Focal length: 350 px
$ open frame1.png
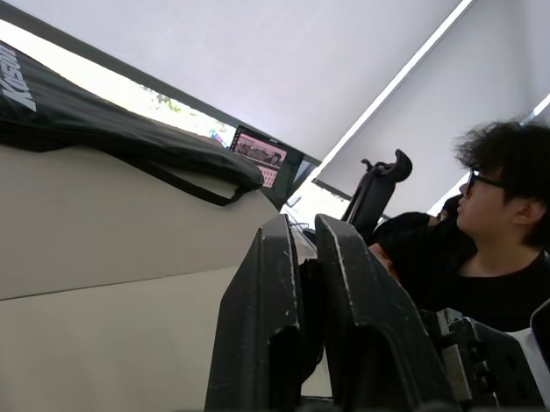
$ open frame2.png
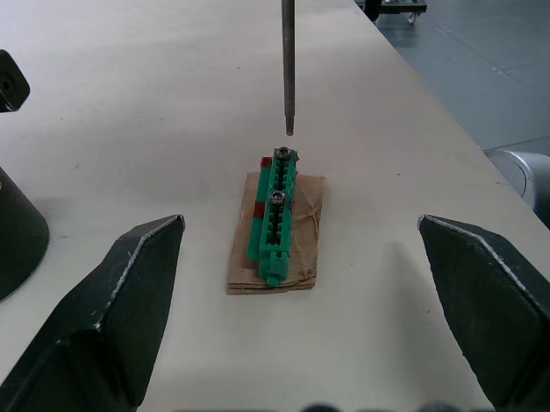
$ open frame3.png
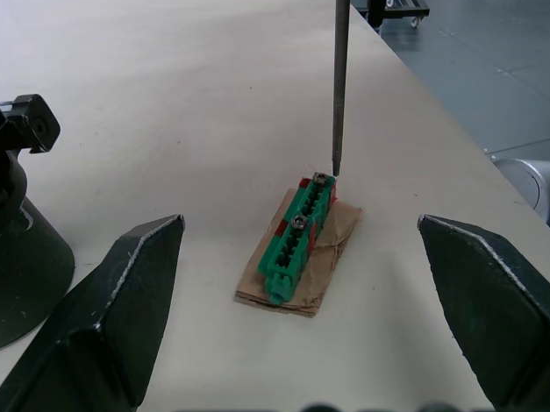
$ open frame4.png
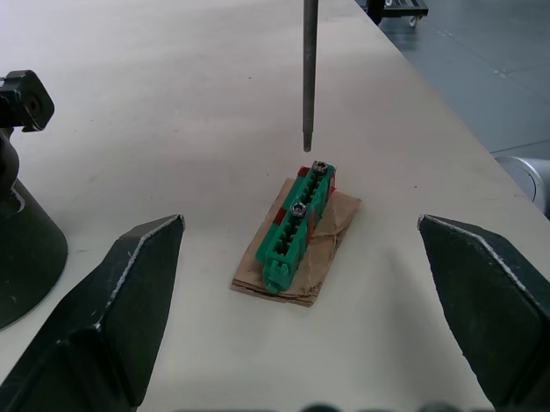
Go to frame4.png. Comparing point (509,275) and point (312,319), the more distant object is point (312,319).
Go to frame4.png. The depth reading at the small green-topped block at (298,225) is 10.9 cm.
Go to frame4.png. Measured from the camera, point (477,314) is 7.3 cm away.
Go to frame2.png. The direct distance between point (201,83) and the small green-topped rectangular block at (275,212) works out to 11.4 cm.
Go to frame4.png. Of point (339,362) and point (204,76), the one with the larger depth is point (204,76).
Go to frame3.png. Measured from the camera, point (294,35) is 25.2 cm away.
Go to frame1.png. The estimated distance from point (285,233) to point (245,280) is 1.7 cm.
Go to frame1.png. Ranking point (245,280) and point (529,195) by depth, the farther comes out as point (529,195).
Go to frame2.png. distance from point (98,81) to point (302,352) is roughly 18.8 cm
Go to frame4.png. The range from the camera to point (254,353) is 9.7 cm.
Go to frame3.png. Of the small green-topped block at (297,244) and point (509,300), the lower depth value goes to point (509,300).
